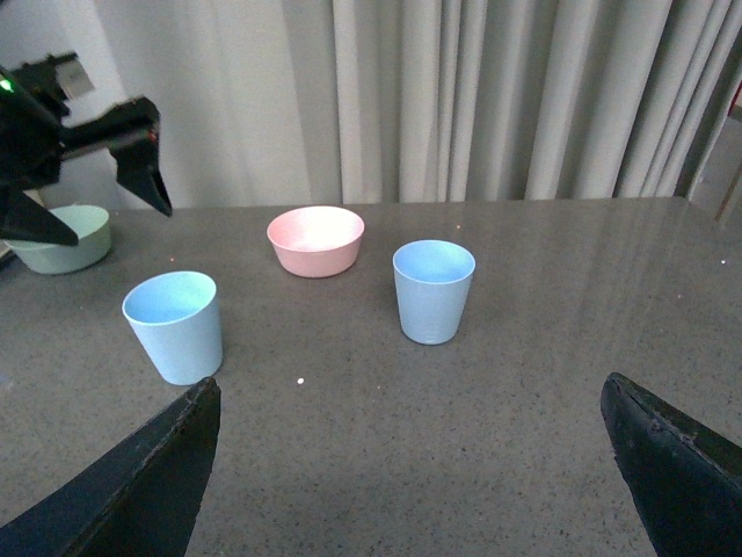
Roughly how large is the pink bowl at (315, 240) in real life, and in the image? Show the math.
Actual size ≈ 11.1 cm
Opposite edges: (271, 242), (359, 242)
Size in the image = 359 − 271 = 88 px
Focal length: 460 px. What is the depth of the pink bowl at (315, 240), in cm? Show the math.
Depth = focal length × actual size ÷ size in the image = 460 × 11.1 ÷ 88 = 58.0 cm
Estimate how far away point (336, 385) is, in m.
0.41
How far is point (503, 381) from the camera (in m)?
0.42
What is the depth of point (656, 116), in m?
0.65
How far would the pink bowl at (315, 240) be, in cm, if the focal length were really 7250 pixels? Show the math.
Depth = focal length × actual size ÷ size in the image = 7250 × 11.1 ÷ 88 = 914.5 cm
